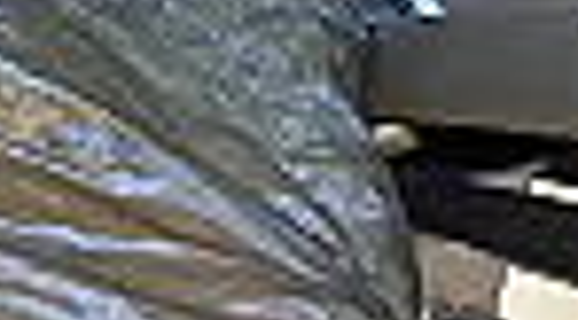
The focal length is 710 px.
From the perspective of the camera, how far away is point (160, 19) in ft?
0.455

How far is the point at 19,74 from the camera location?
4.97 inches

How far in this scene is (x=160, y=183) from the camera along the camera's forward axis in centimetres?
12.0

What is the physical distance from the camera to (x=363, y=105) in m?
0.181

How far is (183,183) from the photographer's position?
0.122m

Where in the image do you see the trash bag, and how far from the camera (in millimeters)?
[3, 66], 126 millimeters

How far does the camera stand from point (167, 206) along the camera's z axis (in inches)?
4.74

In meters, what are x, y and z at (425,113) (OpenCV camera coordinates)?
(0.036, -0.013, 0.191)

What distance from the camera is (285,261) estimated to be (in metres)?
0.128

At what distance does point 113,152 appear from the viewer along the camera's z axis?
11.9 cm
